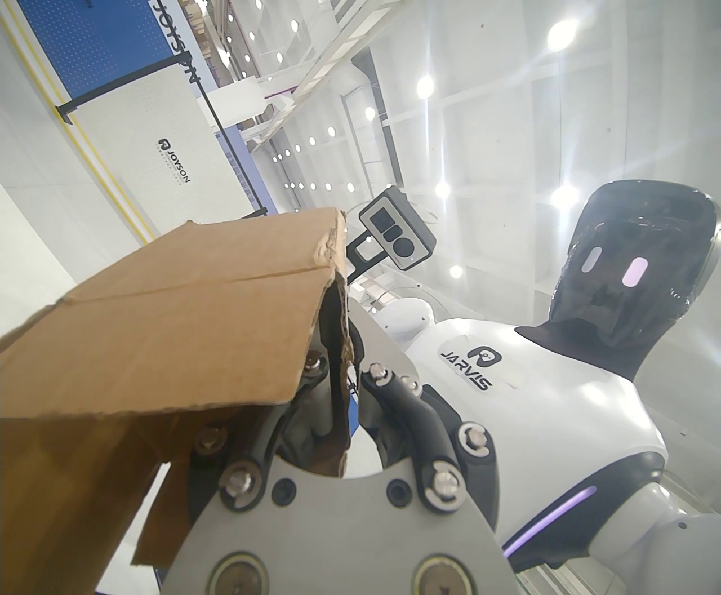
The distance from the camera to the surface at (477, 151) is 4.04 m.
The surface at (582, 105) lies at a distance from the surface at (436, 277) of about 3.73 m.
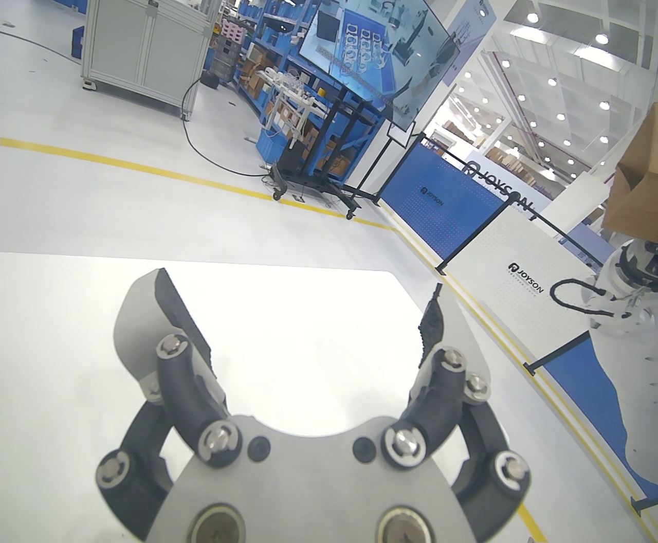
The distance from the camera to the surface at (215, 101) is 3.63 m.
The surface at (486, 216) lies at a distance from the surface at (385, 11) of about 2.25 m.
